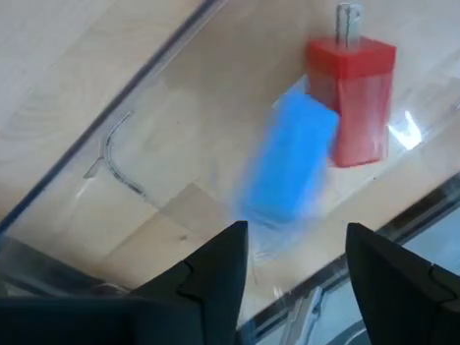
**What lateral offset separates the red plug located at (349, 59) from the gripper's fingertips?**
2.6 cm right

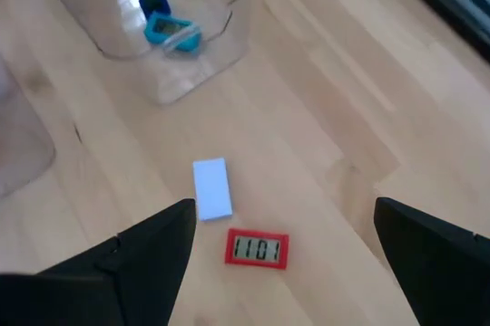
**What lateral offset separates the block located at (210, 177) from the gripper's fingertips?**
6.4 cm left

